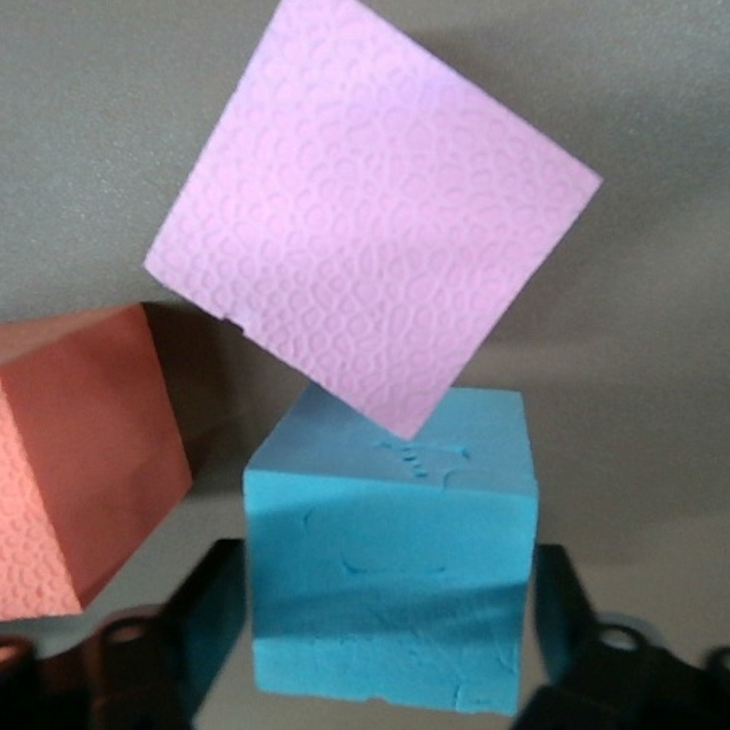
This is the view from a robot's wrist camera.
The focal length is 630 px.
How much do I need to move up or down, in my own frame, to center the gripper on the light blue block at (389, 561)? up by 2.0 centimetres
